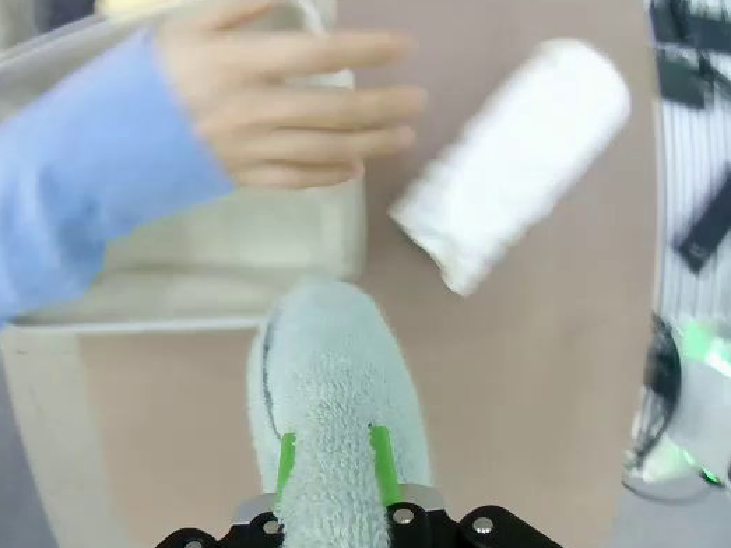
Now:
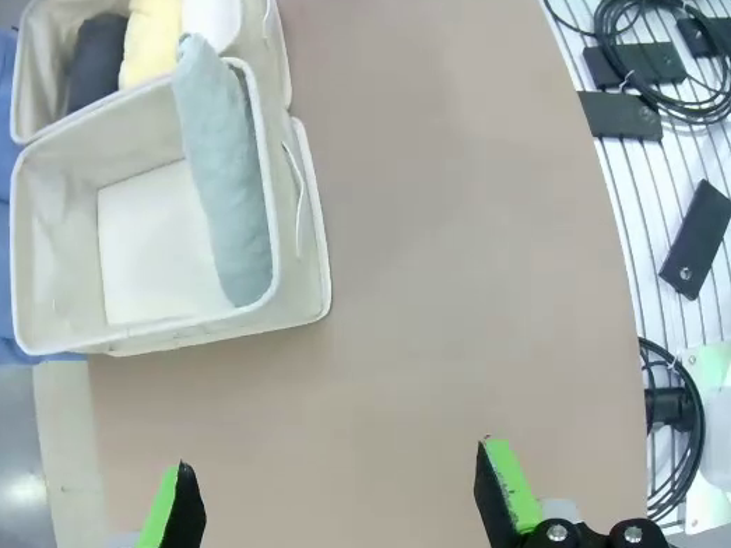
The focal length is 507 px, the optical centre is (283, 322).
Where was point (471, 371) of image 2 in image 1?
[495, 343]
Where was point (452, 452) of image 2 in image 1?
[464, 415]
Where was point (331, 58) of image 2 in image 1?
out of view
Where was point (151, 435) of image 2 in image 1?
[149, 376]
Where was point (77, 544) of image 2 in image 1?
[34, 405]
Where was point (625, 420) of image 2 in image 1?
[624, 404]
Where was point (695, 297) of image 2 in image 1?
[696, 271]
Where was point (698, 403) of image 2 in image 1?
[678, 370]
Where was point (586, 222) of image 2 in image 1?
[632, 214]
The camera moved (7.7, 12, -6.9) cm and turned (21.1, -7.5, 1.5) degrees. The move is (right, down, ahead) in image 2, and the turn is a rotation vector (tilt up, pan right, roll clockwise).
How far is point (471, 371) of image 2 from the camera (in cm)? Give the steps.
In image 1: (495, 343)
Lens distortion: too large to triangulate
Estimated depth ≈ 44.2 cm
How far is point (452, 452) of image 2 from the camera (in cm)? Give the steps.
In image 1: (464, 415)
Lens distortion: too large to triangulate
Estimated depth ≈ 44.3 cm
